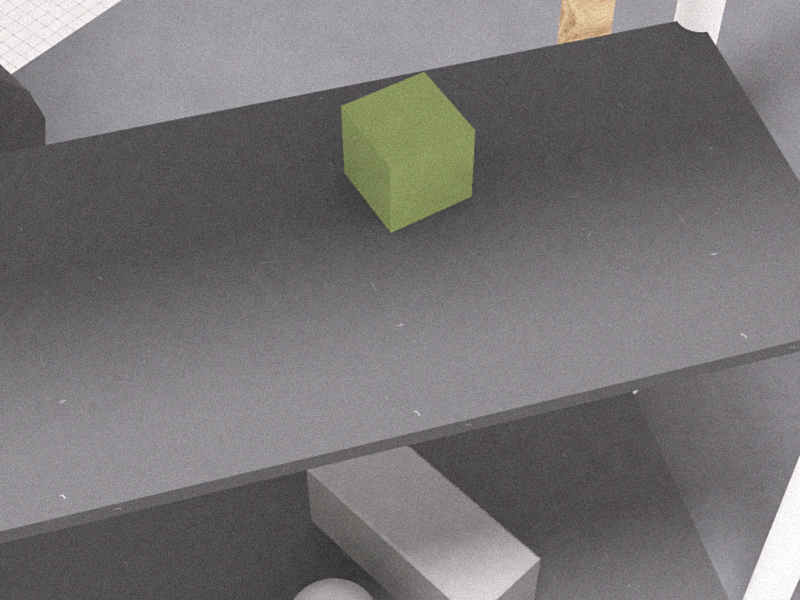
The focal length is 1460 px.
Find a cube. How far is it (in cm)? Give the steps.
Position in the image: (408, 151)
Endpoints: (381, 89), (436, 211)
Size in the image = √((436 - 381)² + (211 - 89)²) = 134 px
Real size ≈ 4.5 cm
Distance = focal length × real size / size in the image = 1460 × 4.5 / 134 = 49.0 cm
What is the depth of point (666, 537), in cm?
68.9
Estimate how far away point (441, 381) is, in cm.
45.5
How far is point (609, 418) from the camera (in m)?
0.731
